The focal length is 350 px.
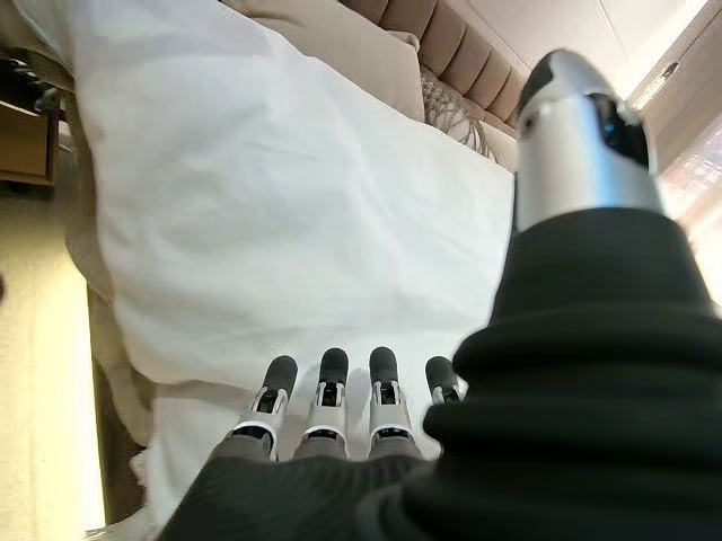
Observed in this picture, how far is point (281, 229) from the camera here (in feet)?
0.69

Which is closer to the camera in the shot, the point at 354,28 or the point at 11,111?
the point at 11,111

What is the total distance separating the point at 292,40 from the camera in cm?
74.2

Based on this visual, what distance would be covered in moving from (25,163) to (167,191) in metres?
0.69

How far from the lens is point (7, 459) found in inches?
15.18

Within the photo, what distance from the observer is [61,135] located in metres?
0.64

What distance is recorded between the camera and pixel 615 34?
1827 mm

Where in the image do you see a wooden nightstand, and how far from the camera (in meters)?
(27,135), 0.611 meters

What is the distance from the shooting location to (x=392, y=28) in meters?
1.11

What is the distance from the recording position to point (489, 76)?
1440mm

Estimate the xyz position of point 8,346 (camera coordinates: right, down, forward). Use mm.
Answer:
(-475, 93, 463)

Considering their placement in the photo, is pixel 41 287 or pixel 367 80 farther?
pixel 367 80

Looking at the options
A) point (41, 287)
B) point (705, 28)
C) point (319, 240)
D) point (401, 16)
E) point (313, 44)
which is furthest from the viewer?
point (705, 28)

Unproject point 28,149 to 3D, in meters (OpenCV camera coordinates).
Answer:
(-0.603, -0.234, 0.623)

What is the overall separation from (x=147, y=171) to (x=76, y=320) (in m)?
0.48

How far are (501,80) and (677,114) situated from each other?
118.2 centimetres

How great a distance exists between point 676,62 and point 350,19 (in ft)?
6.58

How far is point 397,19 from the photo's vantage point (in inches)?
43.42

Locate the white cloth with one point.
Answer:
(281, 225)

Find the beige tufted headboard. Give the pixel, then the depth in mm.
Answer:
[451,55], 1290 mm
